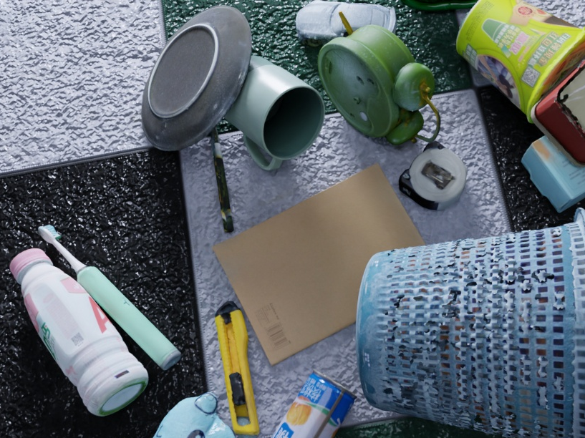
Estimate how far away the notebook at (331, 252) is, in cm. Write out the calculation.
Edges: (243, 308), (413, 222)
Real size ≈ 21.0 cm
Size in pixels = sqrt((413 - 243)^2 + (308 - 222)^2) = 191 px
Focal length ≈ 660 px
Distance from the camera = focal length * real size / size in pixels = 660 * 21.0 / 191 = 72.6 cm
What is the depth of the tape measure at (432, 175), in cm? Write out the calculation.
Edges: (453, 152), (417, 203)
Real size ≈ 6.9 cm
Size in pixels = sqrt((453 - 417)^2 + (203 - 152)^2) = 62 px
Distance from the camera = focal length * real size / size in pixels = 660 * 6.9 / 62 = 73.5 cm
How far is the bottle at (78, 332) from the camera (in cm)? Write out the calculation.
Edges: (17, 254), (127, 406)
Real size ≈ 19.8 cm
Size in pixels = sqrt((127 - 17)^2 + (406 - 254)^2) = 188 px
Distance from the camera = focal length * real size / size in pixels = 660 * 19.8 / 188 = 69.5 cm
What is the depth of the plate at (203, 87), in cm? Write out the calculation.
Edges: (235, 8), (155, 147)
Real size ≈ 17.8 cm
Size in pixels = sqrt((235 - 155)^2 + (147 - 8)^2) = 160 px
Distance from the camera = focal length * real size / size in pixels = 660 * 17.8 / 160 = 73.4 cm
